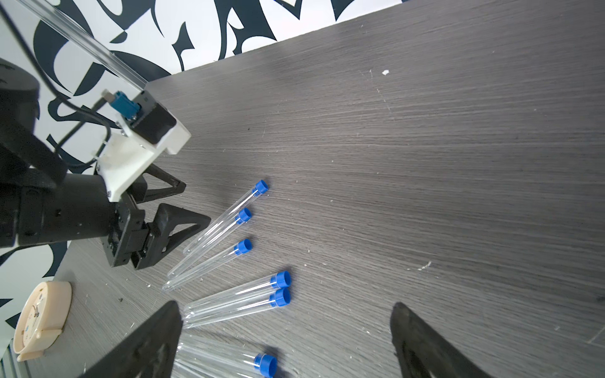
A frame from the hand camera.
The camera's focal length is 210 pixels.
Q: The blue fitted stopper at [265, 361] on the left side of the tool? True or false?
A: True.
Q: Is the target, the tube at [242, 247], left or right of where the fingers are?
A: Left.
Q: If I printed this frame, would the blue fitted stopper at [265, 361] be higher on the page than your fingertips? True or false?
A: False.
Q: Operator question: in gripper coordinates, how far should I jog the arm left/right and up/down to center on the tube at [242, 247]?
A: 2.6 inches left, then 3.7 inches down.
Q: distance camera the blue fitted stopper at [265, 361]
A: 8.1 inches.
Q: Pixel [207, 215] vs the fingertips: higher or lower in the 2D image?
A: Higher.
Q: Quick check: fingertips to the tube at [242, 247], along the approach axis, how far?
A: 5.9 inches.
